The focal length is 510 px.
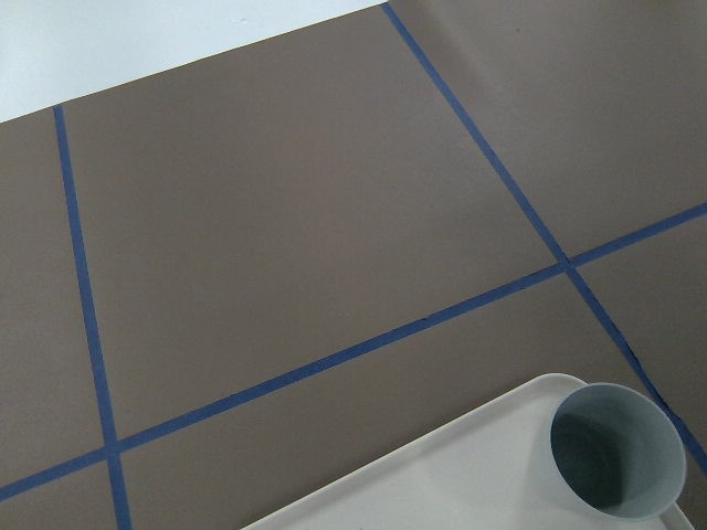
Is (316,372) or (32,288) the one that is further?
(32,288)

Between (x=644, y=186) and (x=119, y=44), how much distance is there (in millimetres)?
727

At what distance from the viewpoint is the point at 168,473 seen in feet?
1.26

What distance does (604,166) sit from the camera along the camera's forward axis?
494 millimetres

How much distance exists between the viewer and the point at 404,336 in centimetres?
42.5

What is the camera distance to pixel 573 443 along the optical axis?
37.3 centimetres

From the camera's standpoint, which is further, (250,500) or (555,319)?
(555,319)

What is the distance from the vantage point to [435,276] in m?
0.45

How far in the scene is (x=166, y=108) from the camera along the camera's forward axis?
561mm

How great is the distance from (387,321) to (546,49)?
0.37m

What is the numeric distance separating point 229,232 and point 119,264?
0.10m

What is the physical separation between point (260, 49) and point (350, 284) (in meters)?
0.32

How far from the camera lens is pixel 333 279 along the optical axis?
45.3 cm

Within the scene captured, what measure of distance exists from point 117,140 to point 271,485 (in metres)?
0.39

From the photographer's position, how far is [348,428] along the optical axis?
0.39 metres

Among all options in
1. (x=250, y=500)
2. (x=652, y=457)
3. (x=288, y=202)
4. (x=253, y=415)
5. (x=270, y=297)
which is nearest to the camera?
(x=652, y=457)

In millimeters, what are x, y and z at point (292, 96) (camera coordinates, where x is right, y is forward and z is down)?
(-67, 560, -187)

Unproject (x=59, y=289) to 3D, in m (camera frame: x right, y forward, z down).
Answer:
(-0.266, 0.463, 0.020)

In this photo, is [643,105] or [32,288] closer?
[32,288]

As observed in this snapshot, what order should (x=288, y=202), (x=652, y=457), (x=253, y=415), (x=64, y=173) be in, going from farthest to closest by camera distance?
(x=64, y=173)
(x=288, y=202)
(x=253, y=415)
(x=652, y=457)

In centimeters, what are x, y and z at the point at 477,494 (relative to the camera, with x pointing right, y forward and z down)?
(8.8, 36.5, 16.1)

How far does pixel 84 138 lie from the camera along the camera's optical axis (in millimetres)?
547

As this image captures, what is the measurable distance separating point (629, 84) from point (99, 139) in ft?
1.85
